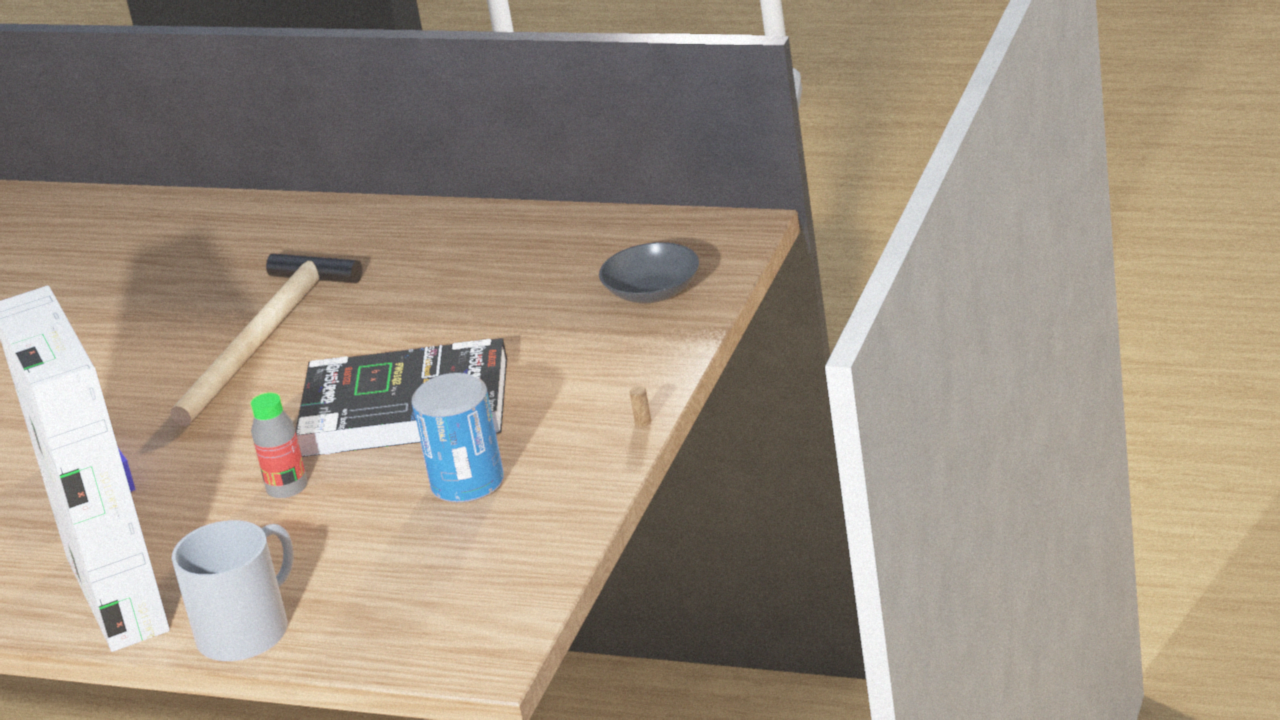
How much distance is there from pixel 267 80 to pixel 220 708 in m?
0.86

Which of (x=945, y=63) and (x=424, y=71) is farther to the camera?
(x=945, y=63)

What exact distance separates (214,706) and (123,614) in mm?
1063

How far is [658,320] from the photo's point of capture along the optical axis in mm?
3136

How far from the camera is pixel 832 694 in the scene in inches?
142.79

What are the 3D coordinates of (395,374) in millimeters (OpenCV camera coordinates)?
(-256, 15, 3066)

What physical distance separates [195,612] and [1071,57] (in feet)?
3.40

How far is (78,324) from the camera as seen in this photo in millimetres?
3314

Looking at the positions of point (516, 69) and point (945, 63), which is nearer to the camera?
point (516, 69)

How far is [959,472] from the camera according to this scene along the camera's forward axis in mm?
2620

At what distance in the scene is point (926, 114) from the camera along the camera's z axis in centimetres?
490.0

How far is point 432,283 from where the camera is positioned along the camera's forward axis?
3.28m

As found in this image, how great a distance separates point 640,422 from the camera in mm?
2958

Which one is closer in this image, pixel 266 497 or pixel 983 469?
pixel 983 469

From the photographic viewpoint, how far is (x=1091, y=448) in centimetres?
316.4

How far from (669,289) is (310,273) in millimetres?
433

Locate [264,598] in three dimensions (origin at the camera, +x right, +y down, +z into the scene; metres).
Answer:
(-0.347, 0.220, 2.709)

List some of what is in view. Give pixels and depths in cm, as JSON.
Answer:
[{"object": "hammer", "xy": [265, 322], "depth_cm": 321.1}, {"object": "book", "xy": [383, 394], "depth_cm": 303.5}]
